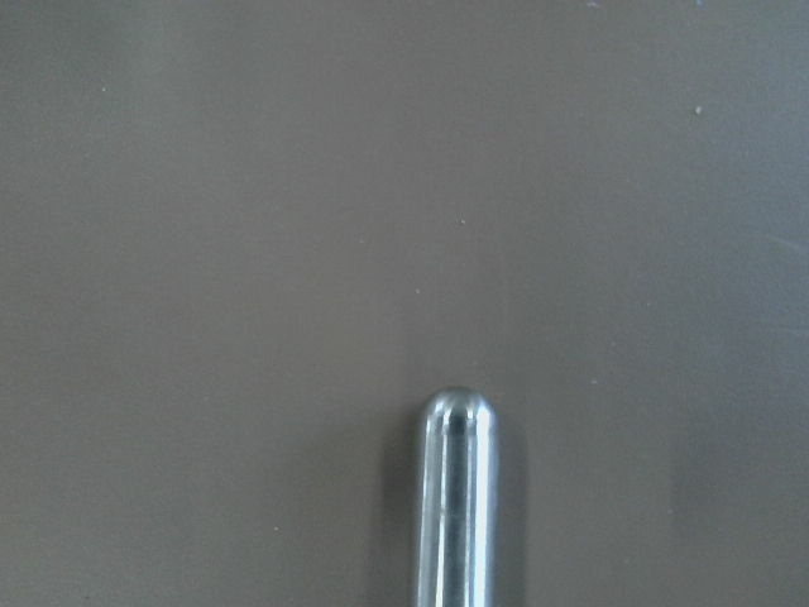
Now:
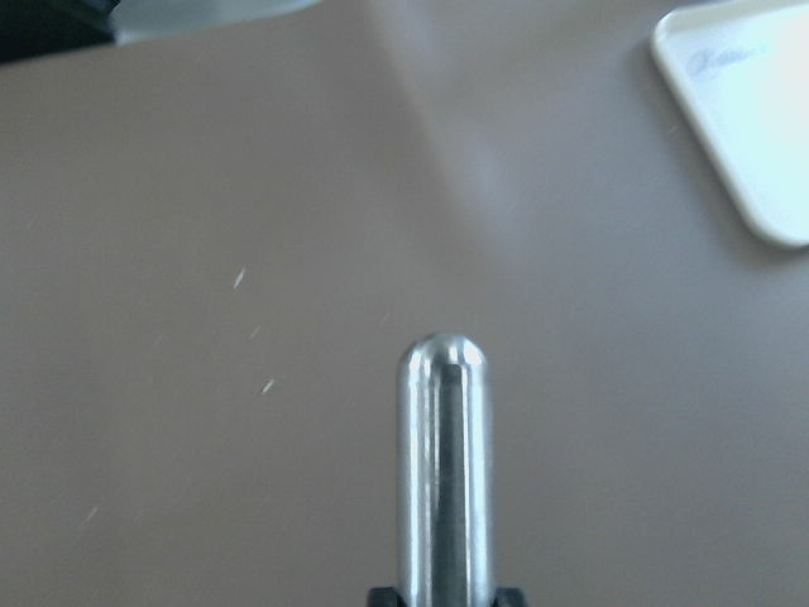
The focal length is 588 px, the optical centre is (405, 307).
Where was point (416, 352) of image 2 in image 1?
moved
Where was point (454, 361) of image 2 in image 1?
moved
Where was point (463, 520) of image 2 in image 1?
moved
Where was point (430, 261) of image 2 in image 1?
out of view
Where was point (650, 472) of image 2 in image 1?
out of view
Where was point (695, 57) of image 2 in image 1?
out of view
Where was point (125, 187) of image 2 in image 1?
out of view
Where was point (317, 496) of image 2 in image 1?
out of view
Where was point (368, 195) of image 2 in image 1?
out of view
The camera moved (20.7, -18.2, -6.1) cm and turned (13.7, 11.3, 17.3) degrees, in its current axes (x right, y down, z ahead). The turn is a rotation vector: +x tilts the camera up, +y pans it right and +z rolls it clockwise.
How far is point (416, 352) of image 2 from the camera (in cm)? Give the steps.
Same point in image 1: it moved, so can't triangulate
Estimated depth ≈ 13.4 cm
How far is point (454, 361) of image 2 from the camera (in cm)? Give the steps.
Same point in image 1: it moved, so can't triangulate
Estimated depth ≈ 12.9 cm
